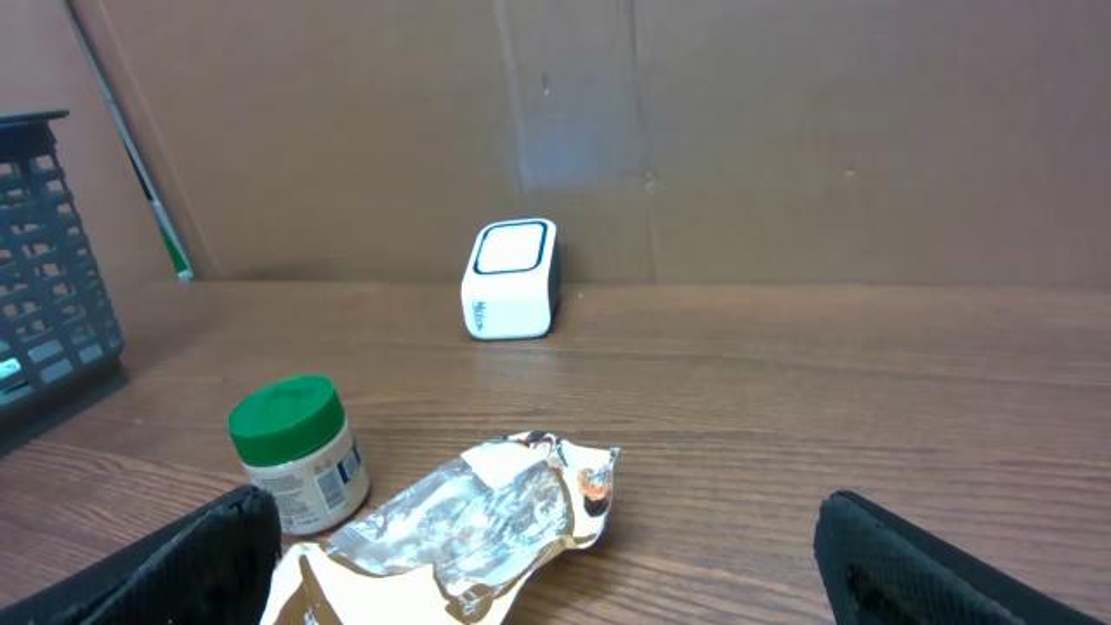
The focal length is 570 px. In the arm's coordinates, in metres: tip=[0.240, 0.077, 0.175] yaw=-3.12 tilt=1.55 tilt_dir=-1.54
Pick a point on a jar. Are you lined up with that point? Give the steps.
Jar: at (287, 424)
Going straight down, the gripper lands: below the image
Error right in the image ≈ -0.174 m
Error up in the image ≈ 0.196 m
Image right, in the arm's axes = (cos(yaw), sin(yaw)) = (cos(-3.12), sin(-3.12)) = (-1.000, -0.022)
Image up, in the arm's axes = (-sin(yaw), cos(yaw)) = (0.022, -1.000)
Move = error right × image right + error up × image up = -0.174 × (-1.000, -0.022) + 0.196 × (0.022, -1.000) = (0.178, -0.192) m
Target = tip + move = (0.240, 0.077) + (0.178, -0.192) = (0.418, -0.115) m
Length of the move = √(0.178² + (-0.192)²) = 0.262 m
Lined up (within 0.02 m)? 0.262 ≥ 0.02, so no
